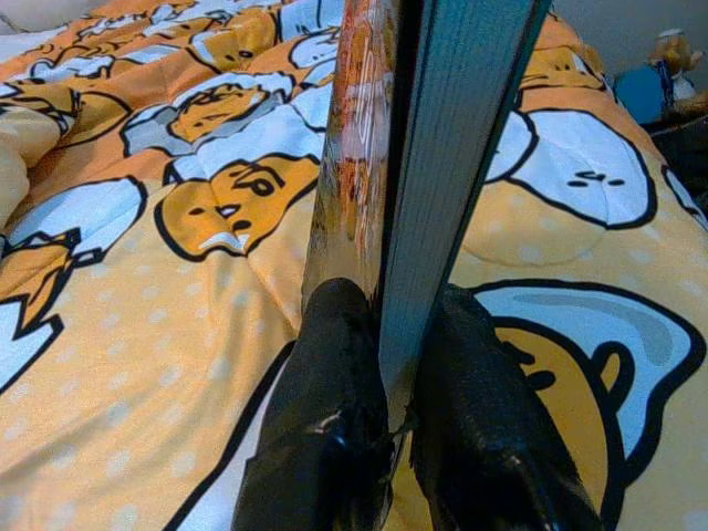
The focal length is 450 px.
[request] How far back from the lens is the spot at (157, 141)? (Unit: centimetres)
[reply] Roughly 45.6 centimetres.
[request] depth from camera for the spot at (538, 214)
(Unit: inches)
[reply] Around 10.4 inches.
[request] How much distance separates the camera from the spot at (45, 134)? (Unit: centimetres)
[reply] 41.5 centimetres.
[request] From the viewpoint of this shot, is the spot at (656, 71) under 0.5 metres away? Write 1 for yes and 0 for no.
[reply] 0
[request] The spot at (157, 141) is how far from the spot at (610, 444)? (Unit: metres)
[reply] Roughly 0.453 metres.
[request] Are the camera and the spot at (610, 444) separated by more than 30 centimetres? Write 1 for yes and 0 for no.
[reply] 0
